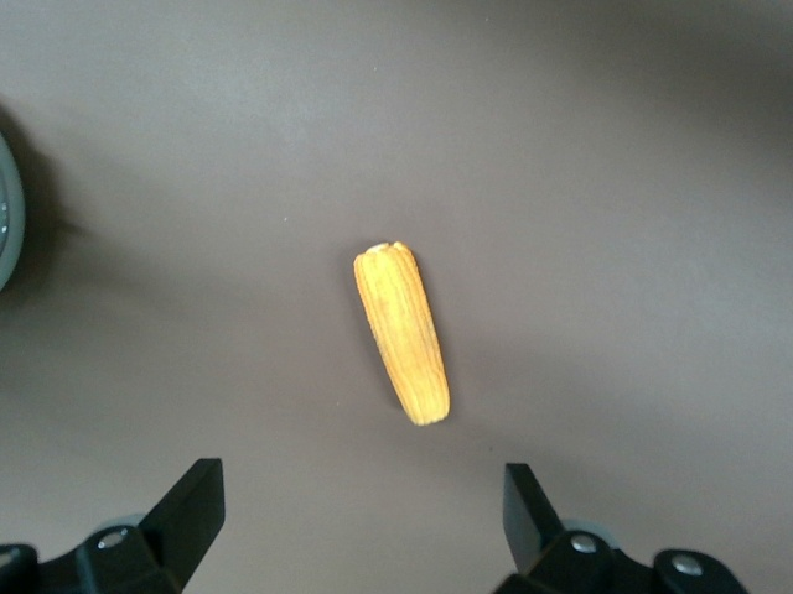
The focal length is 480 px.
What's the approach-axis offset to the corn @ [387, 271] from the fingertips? about 22.5 cm
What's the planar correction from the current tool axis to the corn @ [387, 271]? right by 0.3 cm / up by 5.6 cm
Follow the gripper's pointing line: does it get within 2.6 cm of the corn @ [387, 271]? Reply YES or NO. NO
